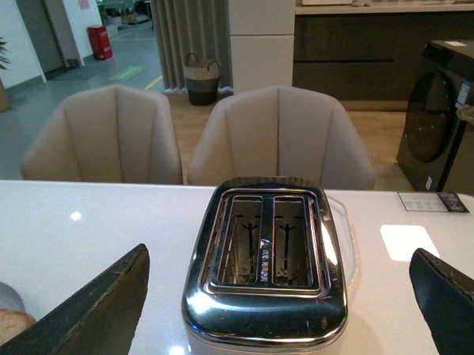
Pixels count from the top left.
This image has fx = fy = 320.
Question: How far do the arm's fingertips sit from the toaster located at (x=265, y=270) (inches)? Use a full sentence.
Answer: The separation between the fingertips and the toaster located at (x=265, y=270) measures 8.7 inches.

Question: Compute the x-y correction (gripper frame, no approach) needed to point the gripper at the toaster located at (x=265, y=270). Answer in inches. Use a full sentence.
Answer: In the gripper's own frame, pointing the fingers straight at the toaster located at (x=265, y=270) calls for a shift of 0.1 inches right and 6.2 inches down.

